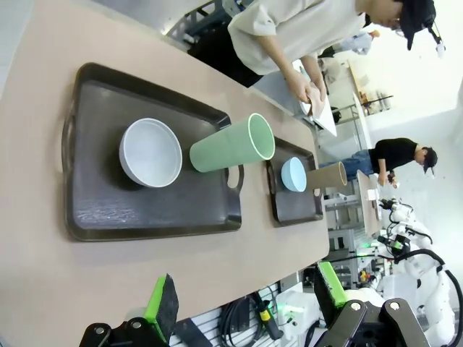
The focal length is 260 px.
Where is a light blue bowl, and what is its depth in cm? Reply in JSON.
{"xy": [293, 173], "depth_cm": 86.2}
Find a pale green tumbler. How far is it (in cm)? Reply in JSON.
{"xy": [244, 142], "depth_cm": 46.8}
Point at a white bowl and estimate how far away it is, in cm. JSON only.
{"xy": [150, 151], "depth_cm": 46.7}
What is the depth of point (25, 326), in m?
0.237
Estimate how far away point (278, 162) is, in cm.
90.0
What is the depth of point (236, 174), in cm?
72.6
